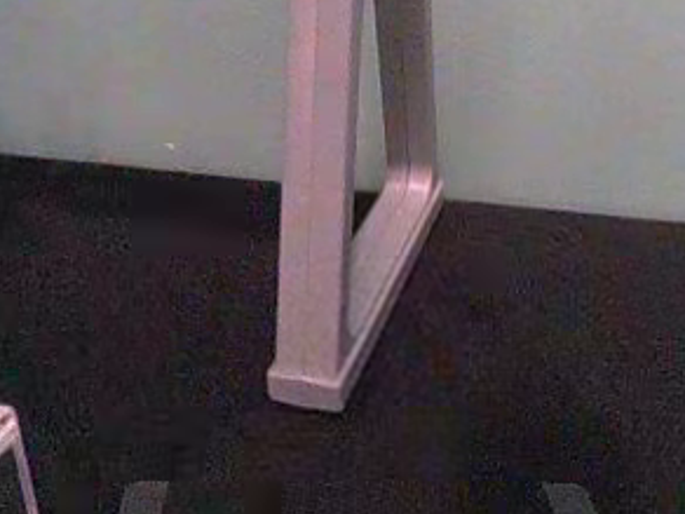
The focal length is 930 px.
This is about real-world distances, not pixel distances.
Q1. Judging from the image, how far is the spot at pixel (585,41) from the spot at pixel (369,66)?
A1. They're about 9.7 centimetres apart.

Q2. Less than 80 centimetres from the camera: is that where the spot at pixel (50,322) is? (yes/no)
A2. Yes.

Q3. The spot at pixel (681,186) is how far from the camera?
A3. About 41.8 centimetres.

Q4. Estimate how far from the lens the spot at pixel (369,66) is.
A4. Somewhere near 42.9 centimetres.

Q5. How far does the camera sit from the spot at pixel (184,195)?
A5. Somewhere near 45.5 centimetres.

